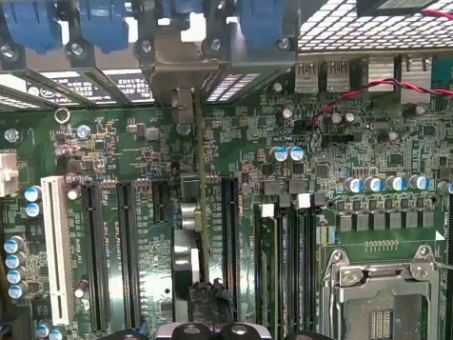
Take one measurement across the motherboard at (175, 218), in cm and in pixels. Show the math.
Real size ~ 27.5 cm
Edge pixels: (3, 212), (449, 230)
Size in the image = sqrt((449 - 3)**2 + (230 - 212)**2) = 446 px
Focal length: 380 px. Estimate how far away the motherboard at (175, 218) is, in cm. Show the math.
Distance = focal length * real size / size in the image = 380 * 27.5 / 446 = 23.4 cm
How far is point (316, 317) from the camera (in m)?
0.234
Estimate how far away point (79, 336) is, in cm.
23.0
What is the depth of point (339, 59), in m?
0.197
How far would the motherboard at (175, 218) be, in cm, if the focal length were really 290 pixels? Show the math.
Distance = focal length * real size / size in the image = 290 * 27.5 / 446 = 17.9 cm
